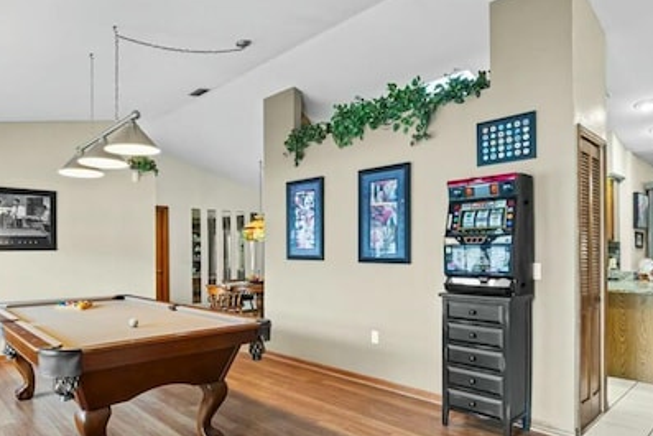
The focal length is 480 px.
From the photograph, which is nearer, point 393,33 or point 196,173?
point 393,33

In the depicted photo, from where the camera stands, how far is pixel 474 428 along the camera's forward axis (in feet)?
11.0

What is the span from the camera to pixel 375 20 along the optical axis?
4.04 m

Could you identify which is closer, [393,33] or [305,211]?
[393,33]

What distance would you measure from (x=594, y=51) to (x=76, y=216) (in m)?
5.50

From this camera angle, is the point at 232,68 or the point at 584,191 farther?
the point at 232,68

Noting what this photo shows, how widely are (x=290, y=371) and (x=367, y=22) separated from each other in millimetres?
3275

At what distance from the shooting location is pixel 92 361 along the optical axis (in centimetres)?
206

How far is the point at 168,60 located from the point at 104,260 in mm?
2889

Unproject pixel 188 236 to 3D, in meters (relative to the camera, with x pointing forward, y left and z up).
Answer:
(9.56, 2.85, -0.39)

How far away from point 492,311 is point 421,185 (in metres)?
1.33

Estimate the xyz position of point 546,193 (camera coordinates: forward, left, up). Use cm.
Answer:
(345, -145, 14)

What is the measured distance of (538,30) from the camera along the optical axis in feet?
11.6

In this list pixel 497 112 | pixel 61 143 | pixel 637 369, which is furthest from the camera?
pixel 61 143

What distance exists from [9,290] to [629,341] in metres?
6.52

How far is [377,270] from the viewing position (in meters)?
4.44

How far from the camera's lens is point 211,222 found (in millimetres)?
10069

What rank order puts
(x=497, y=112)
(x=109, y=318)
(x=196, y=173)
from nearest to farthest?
(x=109, y=318) < (x=497, y=112) < (x=196, y=173)

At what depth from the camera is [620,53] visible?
179 inches

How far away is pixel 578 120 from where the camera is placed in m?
3.40

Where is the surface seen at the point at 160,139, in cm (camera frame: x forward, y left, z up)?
(791, 280, 130)

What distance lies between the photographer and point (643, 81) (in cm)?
510

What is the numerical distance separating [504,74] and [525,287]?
1.50 metres
